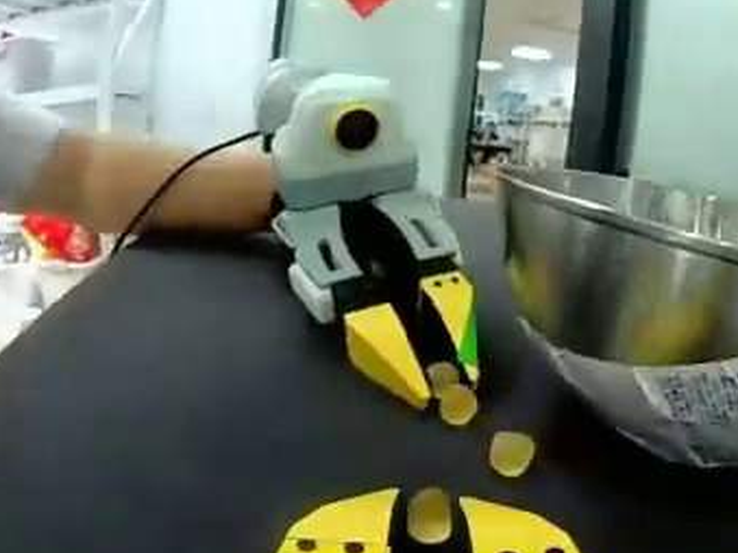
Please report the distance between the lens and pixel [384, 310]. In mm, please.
196
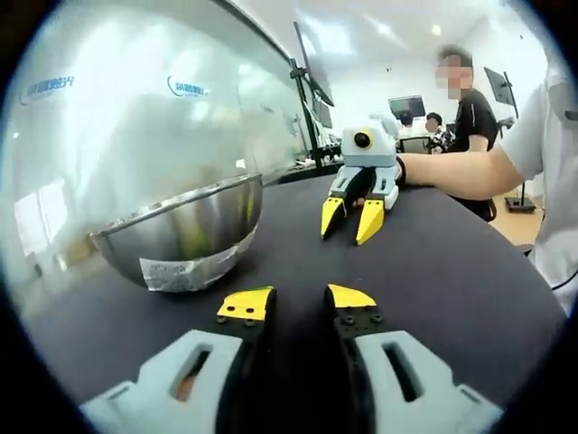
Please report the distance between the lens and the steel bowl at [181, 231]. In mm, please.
103
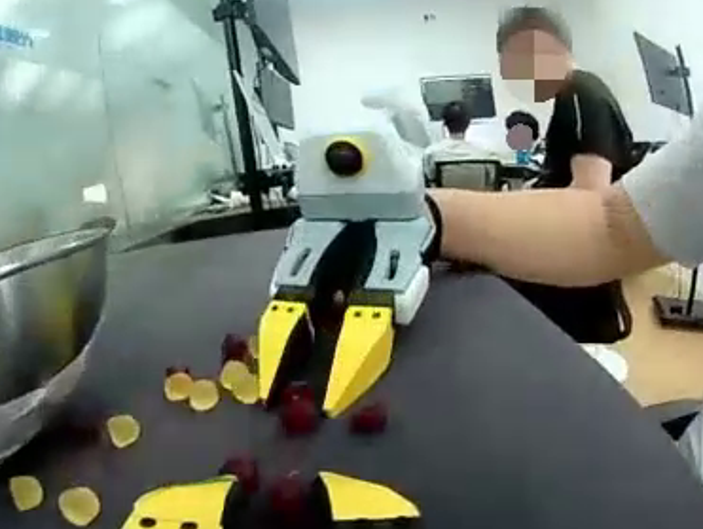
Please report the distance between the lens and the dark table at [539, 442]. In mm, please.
143
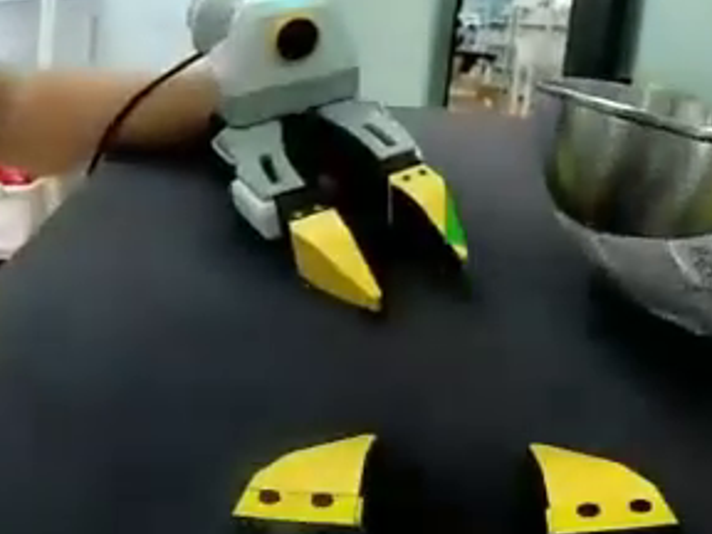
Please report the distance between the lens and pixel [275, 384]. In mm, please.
157
